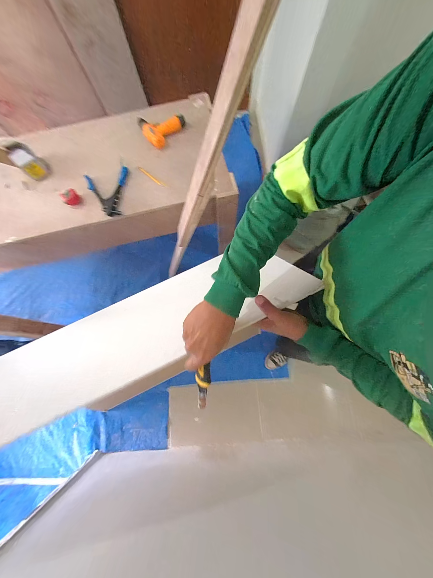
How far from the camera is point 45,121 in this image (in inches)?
64.64

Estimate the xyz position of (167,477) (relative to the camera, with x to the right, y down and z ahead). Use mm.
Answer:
(-261, 1009, 1007)

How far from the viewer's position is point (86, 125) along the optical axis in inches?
36.08

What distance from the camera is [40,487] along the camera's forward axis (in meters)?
1.198

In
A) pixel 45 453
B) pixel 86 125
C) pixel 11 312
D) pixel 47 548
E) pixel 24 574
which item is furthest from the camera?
pixel 11 312

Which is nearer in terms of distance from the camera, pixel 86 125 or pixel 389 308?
pixel 389 308

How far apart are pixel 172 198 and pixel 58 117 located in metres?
1.761

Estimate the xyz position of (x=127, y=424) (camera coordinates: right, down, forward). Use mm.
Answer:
(-591, 896, 1247)

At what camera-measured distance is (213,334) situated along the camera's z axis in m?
0.322

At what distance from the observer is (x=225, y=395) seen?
57.92 inches

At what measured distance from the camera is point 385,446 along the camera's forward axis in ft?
3.962

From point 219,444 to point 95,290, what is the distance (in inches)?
54.05

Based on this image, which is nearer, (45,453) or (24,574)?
(24,574)

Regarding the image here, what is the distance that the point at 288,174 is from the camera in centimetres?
27.7

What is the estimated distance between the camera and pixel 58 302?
1.517 meters

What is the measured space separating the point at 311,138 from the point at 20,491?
2210mm

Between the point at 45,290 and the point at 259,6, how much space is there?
6.321 feet

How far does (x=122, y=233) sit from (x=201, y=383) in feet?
2.893

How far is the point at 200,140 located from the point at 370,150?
0.978m

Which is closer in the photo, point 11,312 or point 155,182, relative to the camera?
point 155,182

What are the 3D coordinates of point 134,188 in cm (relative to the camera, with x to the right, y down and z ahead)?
(-37.0, -45.4, 85.4)

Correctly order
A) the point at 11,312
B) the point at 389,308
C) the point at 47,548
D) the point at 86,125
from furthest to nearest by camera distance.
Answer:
the point at 11,312, the point at 86,125, the point at 47,548, the point at 389,308

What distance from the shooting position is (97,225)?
85.5 cm
